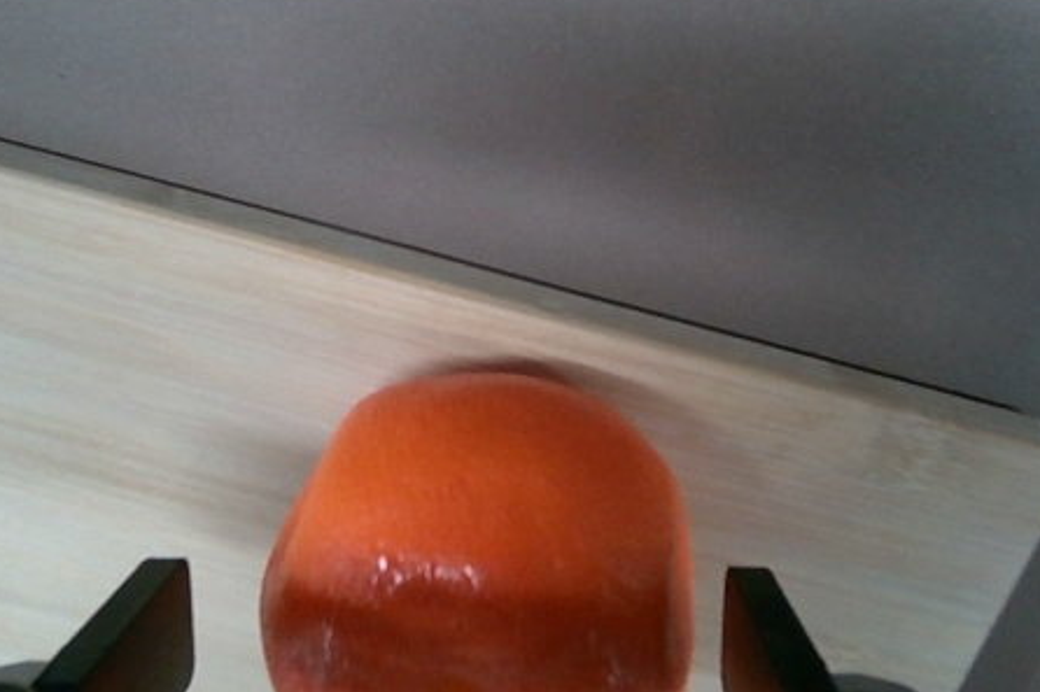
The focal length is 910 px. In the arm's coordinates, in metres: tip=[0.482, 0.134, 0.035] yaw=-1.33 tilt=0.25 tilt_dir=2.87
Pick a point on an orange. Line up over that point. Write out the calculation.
Orange: pixel (479, 602)
Spot straight below the gripper: (458, 614)
Gap right in the picture ≈ 0.008 m
Gap up in the picture ≈ 0.026 m
Picture right, in the arm's axes = (cos(yaw), sin(yaw)) = (cos(-1.33), sin(-1.33)) = (0.238, -0.971)
Picture up, in the arm's axes = (-sin(yaw), cos(yaw)) = (0.971, 0.238)
Move = gap right × picture right + gap up × picture up = 0.008 × (0.238, -0.971) + 0.026 × (0.971, 0.238) = (0.027, -0.002) m
Goal = tip + move = (0.482, 0.134) + (0.027, -0.002) = (0.509, 0.132) m
Distance to move = √(0.027² + (-0.002)²) = 0.027 m
Lined up to begin with (within 0.02 m)? 0.027 ≥ 0.02, so no
